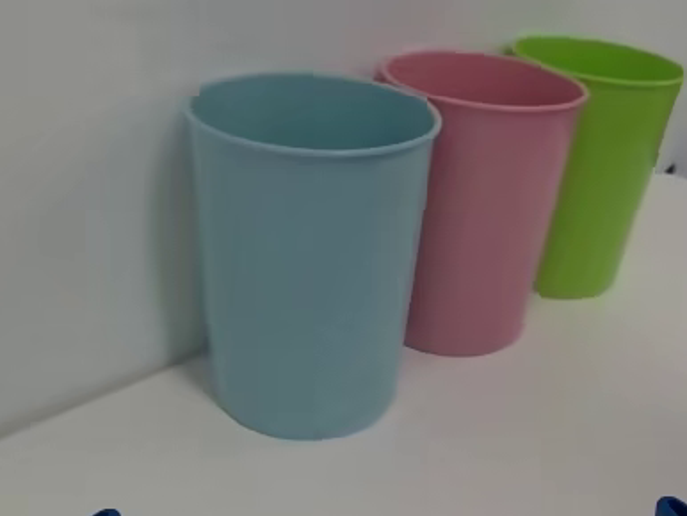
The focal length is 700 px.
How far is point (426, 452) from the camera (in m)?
0.515
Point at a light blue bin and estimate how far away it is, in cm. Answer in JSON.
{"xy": [310, 219], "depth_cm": 41.1}
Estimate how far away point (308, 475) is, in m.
0.485
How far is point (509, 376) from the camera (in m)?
0.601
